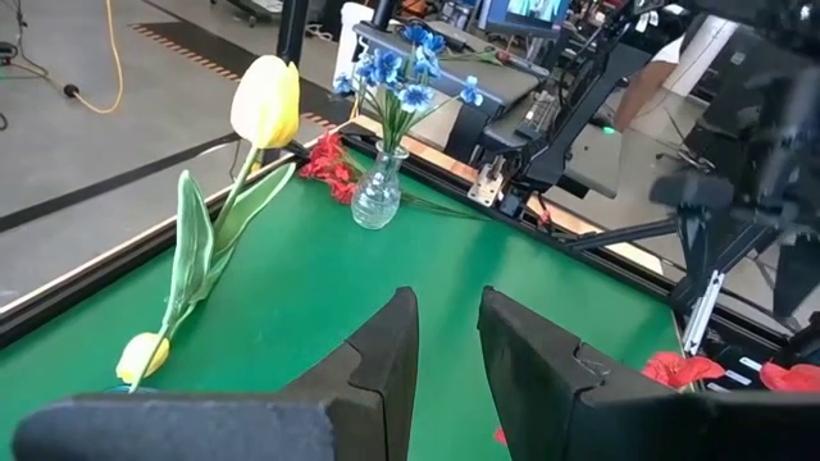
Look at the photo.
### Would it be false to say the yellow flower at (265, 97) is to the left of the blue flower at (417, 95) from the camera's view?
No

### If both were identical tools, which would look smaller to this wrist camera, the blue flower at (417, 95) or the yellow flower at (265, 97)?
The blue flower

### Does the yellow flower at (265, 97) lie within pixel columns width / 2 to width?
No

